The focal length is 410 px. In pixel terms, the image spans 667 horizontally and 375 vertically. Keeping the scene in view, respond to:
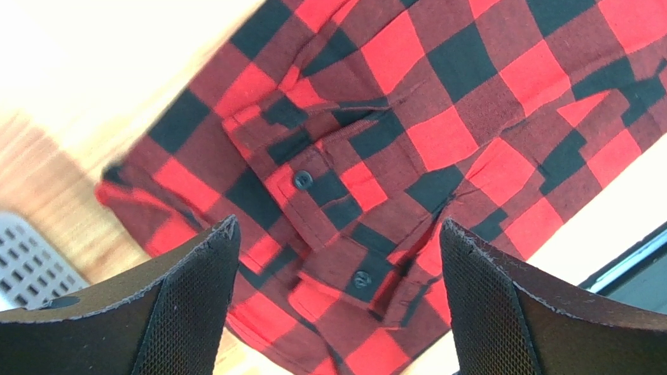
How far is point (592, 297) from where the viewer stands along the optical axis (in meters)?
0.082

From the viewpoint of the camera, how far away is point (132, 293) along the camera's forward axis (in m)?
0.081

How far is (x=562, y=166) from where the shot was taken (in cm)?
30.3

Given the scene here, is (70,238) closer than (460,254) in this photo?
No

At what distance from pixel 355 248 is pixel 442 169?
0.083m

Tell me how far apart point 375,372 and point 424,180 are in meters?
0.157

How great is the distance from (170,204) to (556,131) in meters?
0.276

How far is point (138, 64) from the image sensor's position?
10.14 inches

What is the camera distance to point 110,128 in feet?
0.870

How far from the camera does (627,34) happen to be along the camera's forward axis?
0.281m

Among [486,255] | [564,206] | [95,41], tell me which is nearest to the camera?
[486,255]

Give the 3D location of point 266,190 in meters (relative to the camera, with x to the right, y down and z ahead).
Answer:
(-0.044, 0.002, 0.276)

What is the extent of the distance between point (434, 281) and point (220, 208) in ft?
0.550

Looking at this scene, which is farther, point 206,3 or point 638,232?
point 638,232

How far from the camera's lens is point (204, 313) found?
0.366ft

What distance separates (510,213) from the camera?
0.309 metres

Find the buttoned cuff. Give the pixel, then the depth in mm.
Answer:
(330, 203), 282 mm

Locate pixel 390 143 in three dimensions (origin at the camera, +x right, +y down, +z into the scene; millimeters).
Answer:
(39, -30, 280)
